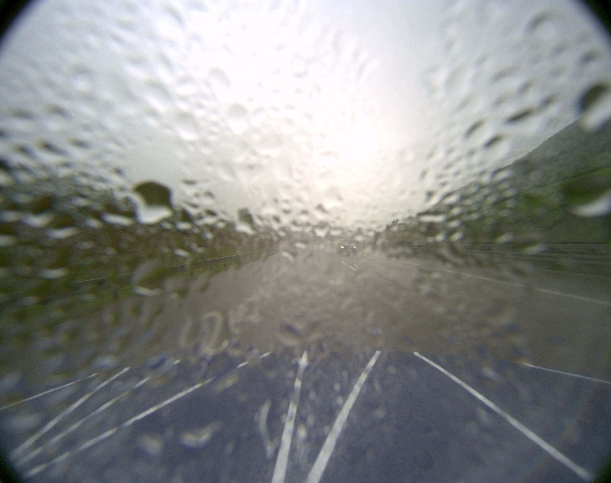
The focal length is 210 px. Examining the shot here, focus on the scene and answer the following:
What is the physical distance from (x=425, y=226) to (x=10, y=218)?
3477 inches

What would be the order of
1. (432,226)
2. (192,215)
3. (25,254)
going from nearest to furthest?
(25,254) → (192,215) → (432,226)

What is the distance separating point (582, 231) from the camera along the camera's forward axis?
87.0 feet

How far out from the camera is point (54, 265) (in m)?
8.67

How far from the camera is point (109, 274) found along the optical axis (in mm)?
10011

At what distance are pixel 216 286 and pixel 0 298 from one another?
19.2 feet

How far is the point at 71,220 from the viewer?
41.1 ft

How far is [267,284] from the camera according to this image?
859 cm

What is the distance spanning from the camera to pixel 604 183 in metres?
25.2

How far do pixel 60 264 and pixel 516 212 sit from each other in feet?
186

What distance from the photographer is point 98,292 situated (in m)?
5.60

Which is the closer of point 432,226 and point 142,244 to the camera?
point 142,244

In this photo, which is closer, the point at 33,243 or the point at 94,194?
the point at 33,243

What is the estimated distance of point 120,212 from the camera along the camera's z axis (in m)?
16.9

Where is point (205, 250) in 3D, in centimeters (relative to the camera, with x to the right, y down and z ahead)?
(-974, 67, 2069)

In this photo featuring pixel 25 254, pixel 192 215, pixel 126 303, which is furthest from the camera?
pixel 192 215

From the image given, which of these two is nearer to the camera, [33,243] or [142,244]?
[33,243]

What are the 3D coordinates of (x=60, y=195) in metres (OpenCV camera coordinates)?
(-13.43, -2.66, 11.73)

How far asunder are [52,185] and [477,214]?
65460mm

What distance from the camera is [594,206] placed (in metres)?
27.6

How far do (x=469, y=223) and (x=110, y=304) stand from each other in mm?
60479

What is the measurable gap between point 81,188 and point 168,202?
11.2 meters

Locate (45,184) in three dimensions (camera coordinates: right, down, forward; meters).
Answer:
(-13.87, -3.15, 11.38)
